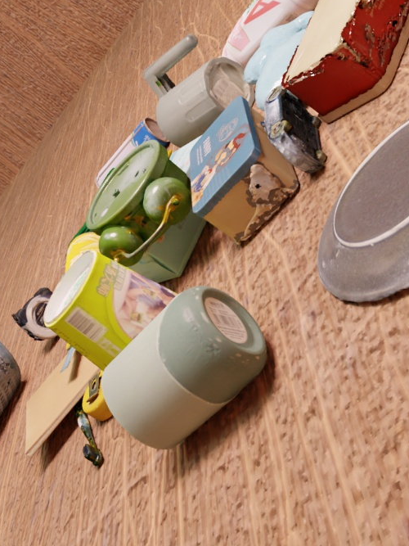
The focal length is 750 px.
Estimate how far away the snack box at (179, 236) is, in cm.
84.8
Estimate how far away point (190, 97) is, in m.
0.91
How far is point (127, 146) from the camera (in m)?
1.17
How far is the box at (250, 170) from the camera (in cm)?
75.0
